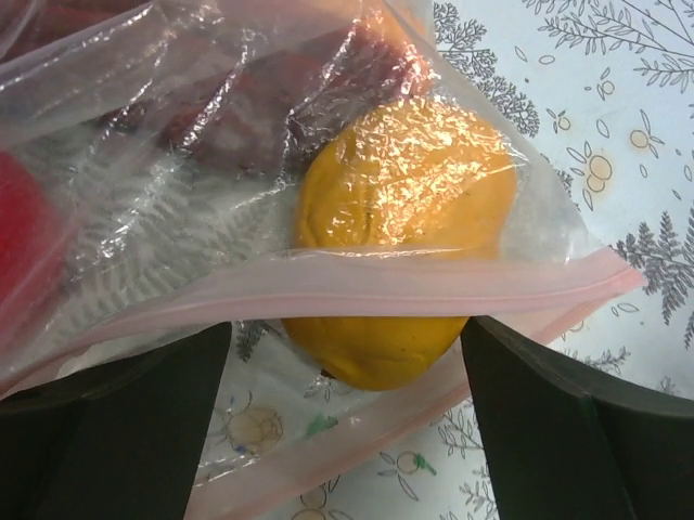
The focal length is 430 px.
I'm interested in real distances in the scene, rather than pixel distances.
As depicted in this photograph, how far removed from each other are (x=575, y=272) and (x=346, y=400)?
10.2 centimetres

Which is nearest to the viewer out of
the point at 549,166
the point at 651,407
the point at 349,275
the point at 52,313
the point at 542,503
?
the point at 651,407

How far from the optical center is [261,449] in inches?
5.99

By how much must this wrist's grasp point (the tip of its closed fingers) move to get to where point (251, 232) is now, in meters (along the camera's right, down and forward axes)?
(-0.035, -0.031, 0.011)

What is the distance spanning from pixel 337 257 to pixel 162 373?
56mm

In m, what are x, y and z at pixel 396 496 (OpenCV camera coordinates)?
(0.018, 0.086, 0.156)

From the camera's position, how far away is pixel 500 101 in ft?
0.588

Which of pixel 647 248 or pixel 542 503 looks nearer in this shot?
pixel 542 503

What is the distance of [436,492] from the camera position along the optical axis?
158 millimetres

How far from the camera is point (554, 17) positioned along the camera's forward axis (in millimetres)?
187

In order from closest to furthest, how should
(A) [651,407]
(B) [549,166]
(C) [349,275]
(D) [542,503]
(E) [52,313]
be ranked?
(A) [651,407], (D) [542,503], (C) [349,275], (E) [52,313], (B) [549,166]

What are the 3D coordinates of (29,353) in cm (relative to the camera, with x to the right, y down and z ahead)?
(-11.0, 3.1, 14.6)

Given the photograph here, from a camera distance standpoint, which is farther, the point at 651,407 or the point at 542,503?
the point at 542,503

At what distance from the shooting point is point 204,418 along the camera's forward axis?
0.125 meters

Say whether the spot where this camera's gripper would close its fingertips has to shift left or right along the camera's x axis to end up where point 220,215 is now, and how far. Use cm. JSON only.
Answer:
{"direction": "left", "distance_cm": 4.6}

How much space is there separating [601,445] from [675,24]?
0.219 meters

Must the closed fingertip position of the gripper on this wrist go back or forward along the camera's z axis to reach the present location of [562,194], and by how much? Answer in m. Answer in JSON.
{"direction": "forward", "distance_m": 0.028}

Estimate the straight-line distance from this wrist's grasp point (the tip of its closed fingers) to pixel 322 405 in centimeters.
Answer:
3.4

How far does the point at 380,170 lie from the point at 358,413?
0.291 feet

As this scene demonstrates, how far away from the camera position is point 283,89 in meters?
0.162

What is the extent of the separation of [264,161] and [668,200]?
0.174 meters

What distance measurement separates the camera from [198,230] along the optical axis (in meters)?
0.158

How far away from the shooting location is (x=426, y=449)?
0.522 ft

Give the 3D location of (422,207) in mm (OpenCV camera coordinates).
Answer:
(22, -17, 127)

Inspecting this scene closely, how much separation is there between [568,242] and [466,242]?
0.228 ft

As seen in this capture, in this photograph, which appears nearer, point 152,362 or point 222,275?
point 152,362

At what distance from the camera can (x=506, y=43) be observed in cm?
18.3
